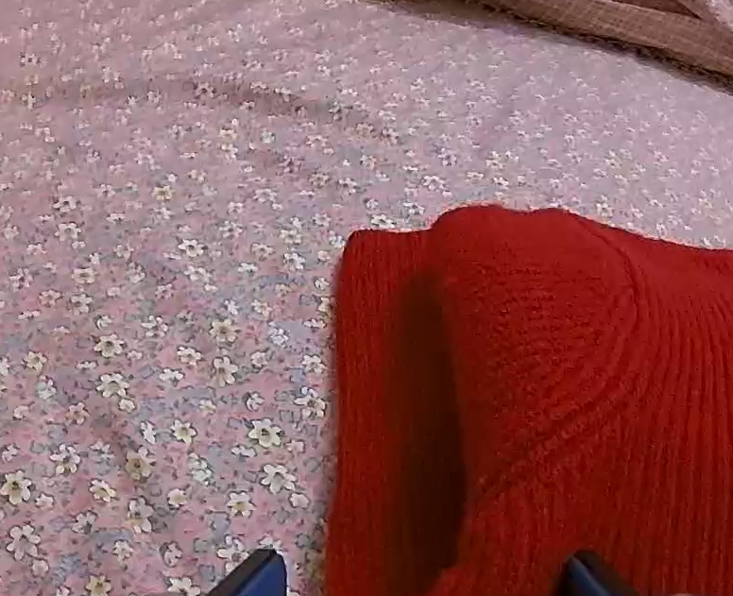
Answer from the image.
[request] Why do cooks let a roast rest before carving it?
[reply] Resting helps the meat hold on to its juices when it is cut.
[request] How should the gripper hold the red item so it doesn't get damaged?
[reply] Grip a thick fold gently and lift slowly so the knit doesn't snag or stretch.
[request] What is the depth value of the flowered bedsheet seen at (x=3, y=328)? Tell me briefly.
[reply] Roughly 25.9 cm.
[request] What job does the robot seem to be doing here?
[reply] It seems to be folding or handling a piece of clothing laid on a flowered cloth.
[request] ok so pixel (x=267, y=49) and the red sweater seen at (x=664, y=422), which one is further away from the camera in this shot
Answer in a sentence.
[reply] Pixel (x=267, y=49) is further away.
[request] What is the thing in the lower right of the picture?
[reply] A red ribbed knit garment
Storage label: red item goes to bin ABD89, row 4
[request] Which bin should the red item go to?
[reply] Bin ABD89
